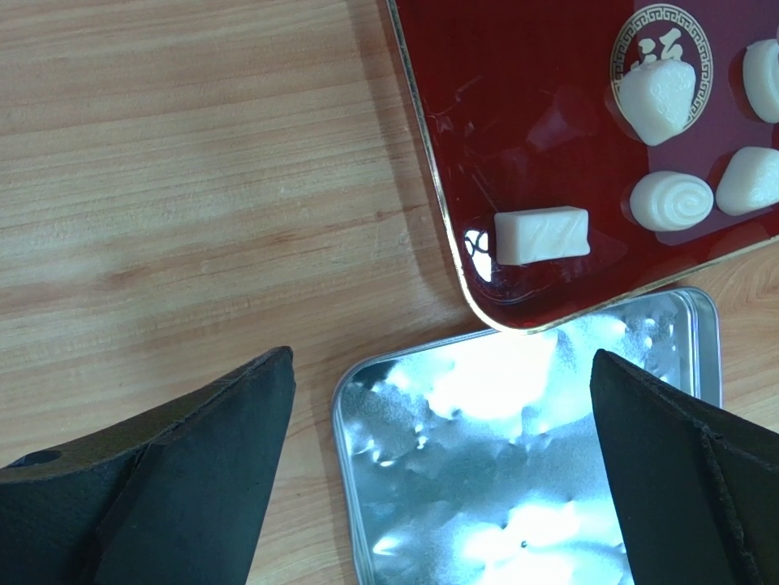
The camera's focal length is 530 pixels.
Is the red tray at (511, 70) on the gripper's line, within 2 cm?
no
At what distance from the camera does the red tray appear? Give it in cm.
~20.6 cm
